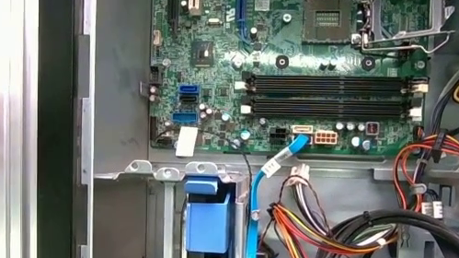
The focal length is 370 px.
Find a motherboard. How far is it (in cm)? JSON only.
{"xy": [277, 47], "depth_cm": 32.1}
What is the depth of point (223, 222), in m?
0.192
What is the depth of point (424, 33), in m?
0.289
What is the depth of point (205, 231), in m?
0.192
